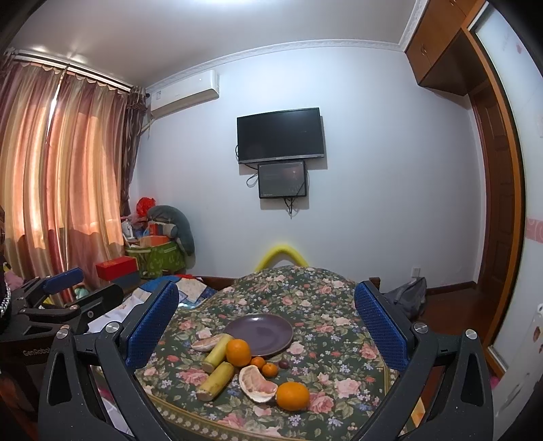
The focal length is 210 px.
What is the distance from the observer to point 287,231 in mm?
1773

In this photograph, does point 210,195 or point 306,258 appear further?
point 210,195

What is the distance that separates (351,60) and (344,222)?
1567 mm

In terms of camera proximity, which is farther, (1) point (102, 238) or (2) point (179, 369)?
(1) point (102, 238)

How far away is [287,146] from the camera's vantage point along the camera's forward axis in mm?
1608

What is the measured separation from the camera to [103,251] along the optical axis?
149.1cm

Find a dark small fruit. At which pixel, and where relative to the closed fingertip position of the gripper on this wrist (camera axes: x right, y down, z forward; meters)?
(283, 364), offset (0.039, 0.272, 0.262)

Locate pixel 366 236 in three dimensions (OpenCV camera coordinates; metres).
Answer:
(0.841, 0.097, 1.615)

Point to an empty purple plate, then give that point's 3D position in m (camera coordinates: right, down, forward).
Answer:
[259, 334], at (-0.018, 0.307, 0.533)

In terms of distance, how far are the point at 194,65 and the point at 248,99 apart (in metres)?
0.865

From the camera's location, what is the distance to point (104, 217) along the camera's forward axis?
154.0 cm

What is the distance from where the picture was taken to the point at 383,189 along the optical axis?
1.528 meters

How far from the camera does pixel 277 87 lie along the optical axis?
1.622 meters

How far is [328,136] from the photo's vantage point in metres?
1.584

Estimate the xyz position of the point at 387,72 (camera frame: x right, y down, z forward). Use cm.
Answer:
(114.3, -143.7, 133.3)

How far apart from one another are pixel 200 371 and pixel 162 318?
405mm

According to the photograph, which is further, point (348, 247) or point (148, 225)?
point (148, 225)

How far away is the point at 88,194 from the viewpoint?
1.425 m

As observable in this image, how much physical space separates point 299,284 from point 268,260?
95.7cm
